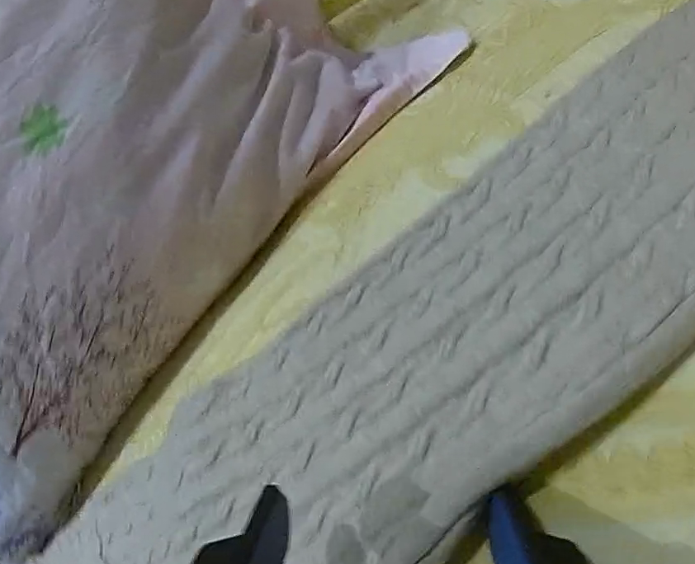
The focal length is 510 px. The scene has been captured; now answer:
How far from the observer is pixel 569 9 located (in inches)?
8.39

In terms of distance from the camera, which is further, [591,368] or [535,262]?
[535,262]

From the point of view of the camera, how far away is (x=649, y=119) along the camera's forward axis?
14.3cm

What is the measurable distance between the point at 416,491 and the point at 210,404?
0.11m

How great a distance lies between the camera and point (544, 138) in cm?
16.9

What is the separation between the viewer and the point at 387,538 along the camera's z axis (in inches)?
4.73

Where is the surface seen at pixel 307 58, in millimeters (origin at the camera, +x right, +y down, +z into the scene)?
(-22, -116, 242)

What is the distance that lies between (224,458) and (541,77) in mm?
203

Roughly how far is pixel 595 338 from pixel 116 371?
21.2 centimetres

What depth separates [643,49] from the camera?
0.531 ft

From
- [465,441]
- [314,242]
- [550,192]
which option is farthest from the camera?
[314,242]

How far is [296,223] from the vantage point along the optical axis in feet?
0.81

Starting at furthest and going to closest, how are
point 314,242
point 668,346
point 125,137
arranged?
point 314,242 > point 125,137 > point 668,346

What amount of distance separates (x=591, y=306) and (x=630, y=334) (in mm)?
14

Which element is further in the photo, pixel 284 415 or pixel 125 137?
pixel 125 137

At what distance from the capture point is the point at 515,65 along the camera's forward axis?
0.691 ft

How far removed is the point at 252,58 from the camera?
0.22 meters

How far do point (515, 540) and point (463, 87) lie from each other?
0.20 meters

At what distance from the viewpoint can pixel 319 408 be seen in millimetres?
162

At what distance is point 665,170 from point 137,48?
0.676 feet

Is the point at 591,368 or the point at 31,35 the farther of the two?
the point at 31,35

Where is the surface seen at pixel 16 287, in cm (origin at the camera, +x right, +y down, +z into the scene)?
(-15.1, -0.4, 19.4)

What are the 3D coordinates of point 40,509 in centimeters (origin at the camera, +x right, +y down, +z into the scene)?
(-19.0, 12.6, 24.0)
